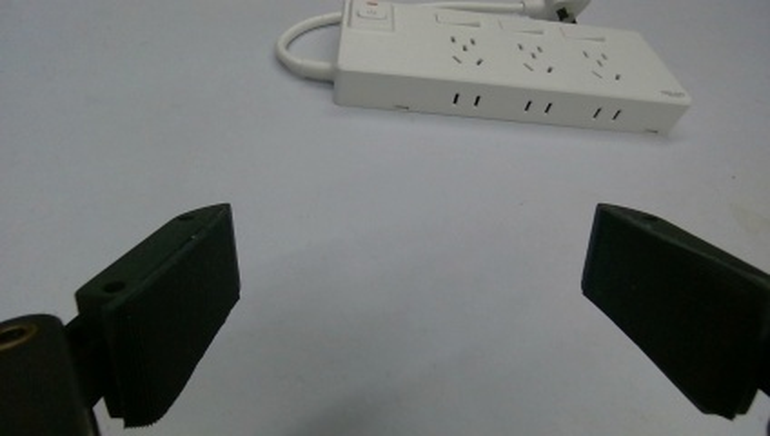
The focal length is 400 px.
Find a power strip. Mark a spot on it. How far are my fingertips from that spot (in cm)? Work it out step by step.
Where the fingertips would meet: pixel (420, 225), depth ≈ 11.2 cm
Power strip: pixel (431, 59), depth ≈ 23.1 cm
Forward = object depth − fingertip depth = 23.1 − 11.2 = 11.9 cm
Right of the fingertips ≈ 1.7 cm
Down from the fingertips ≈ -9.6 cm
Straight-line distance = √(forward² + right² + down²) = √(11.9² + 1.7² + (-9.6)²) = 15.4 cm
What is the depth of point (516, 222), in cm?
19.5
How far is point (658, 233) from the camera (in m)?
0.08
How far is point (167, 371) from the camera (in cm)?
6.9
